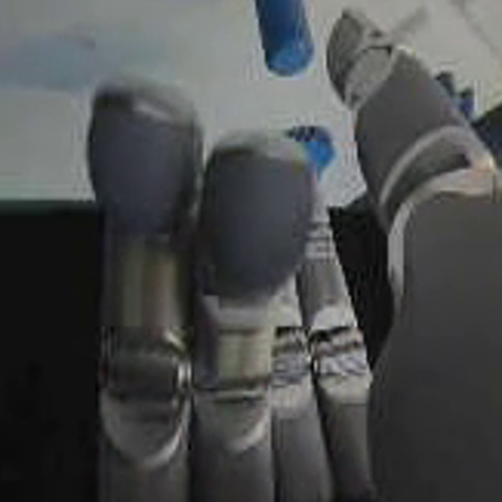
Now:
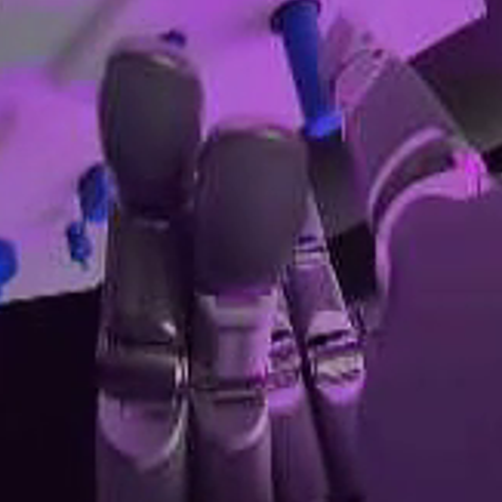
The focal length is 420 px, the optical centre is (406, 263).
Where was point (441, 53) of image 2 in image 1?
out of view
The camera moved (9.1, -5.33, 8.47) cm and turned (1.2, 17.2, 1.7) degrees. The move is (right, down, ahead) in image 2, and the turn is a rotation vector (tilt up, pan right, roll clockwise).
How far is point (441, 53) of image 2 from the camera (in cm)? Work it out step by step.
In image 1: out of view, so can't triangulate
Depth ≈ 27.0 cm
